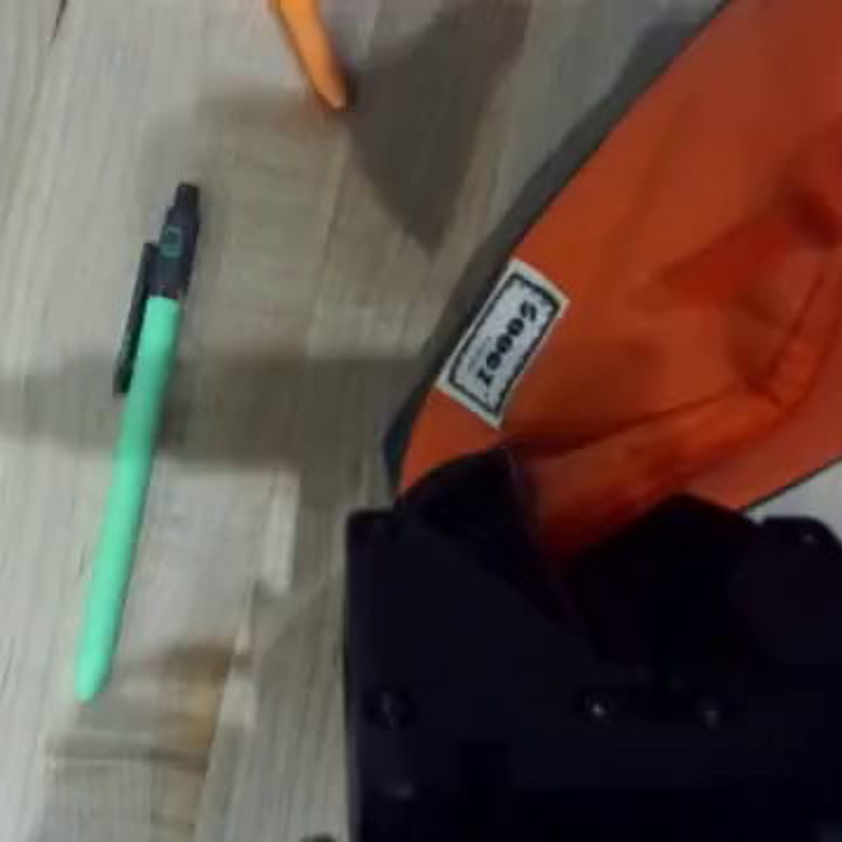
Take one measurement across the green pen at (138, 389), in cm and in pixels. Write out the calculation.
Physical size ≈ 14.6 cm
Edge pixels: (77, 697), (180, 186)
Size in the image = sqrt((180 - 77)^2 + (697 - 186)^2) = 521 px
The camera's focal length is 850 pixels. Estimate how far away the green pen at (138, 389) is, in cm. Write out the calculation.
Distance = focal length * physical size / size in the image = 850 * 14.6 / 521 = 23.8 cm
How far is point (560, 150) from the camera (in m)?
0.260
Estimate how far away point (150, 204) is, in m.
0.249
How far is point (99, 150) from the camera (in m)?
0.249
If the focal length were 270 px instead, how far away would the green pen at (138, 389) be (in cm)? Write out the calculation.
Distance = focal length * physical size / size in the image = 270 * 14.6 / 521 = 7.6 cm
